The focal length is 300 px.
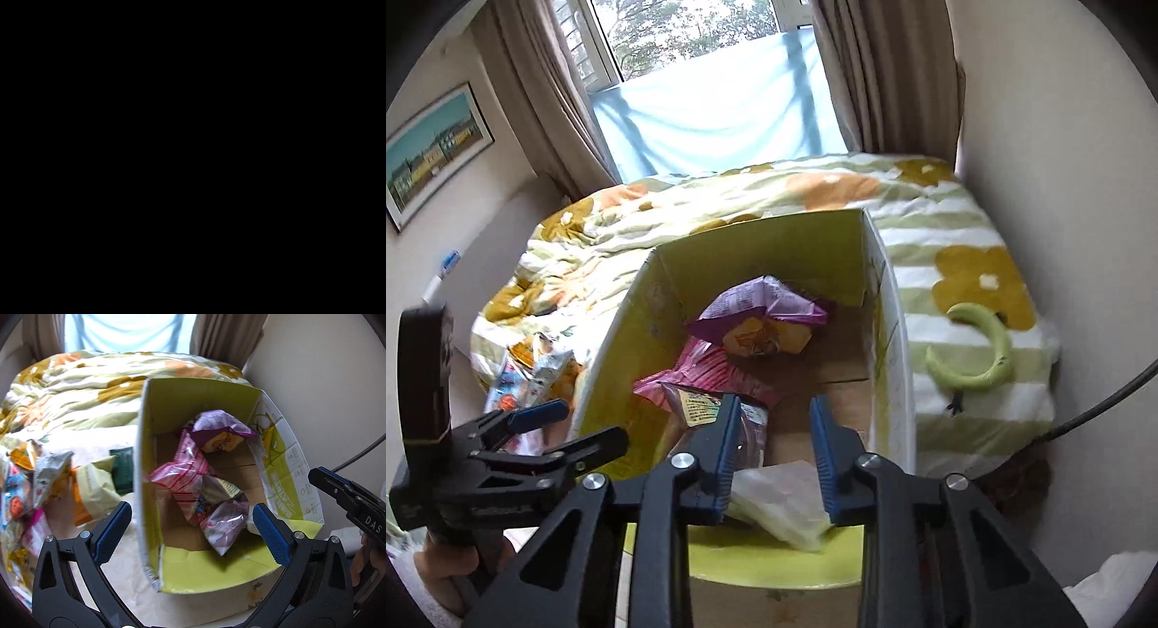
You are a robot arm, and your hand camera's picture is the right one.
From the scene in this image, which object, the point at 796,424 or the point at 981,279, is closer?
the point at 796,424

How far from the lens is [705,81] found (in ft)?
3.38

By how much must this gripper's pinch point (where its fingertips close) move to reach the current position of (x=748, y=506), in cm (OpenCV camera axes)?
(-1.7, 7.7, 3.7)

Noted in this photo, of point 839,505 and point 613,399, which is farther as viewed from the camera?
point 613,399

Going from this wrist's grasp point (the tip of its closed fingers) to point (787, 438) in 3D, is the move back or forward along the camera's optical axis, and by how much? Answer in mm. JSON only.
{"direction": "forward", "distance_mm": 139}

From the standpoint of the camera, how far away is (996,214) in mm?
774

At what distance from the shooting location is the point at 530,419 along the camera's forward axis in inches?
5.89

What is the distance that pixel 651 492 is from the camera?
0.06 m

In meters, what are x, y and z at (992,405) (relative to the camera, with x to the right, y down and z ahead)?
(0.380, 0.133, 0.402)

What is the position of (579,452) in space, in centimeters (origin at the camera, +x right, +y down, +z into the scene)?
(-8.6, 5.4, 10.2)

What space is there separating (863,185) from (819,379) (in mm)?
738

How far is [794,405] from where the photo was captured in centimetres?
28.7

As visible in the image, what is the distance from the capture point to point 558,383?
31.6cm

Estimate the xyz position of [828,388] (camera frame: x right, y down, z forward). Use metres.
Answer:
(0.055, 0.060, 0.290)

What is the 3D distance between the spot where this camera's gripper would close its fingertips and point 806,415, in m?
0.16

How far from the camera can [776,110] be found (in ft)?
3.75

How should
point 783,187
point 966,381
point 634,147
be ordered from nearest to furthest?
point 966,381
point 783,187
point 634,147

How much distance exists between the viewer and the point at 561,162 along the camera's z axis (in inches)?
44.85

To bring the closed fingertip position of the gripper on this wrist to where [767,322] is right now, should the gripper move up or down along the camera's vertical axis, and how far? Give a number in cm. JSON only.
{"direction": "up", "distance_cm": 4.2}

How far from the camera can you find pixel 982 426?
40.3 centimetres

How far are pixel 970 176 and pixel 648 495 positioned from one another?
1391mm

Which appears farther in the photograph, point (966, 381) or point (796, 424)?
point (966, 381)

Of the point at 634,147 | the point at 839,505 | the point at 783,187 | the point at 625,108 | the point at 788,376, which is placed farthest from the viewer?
the point at 634,147

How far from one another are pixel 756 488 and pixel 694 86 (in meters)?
1.60

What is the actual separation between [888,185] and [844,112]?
506 mm

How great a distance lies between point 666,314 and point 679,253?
73mm

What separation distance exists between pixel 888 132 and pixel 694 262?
120.8 centimetres
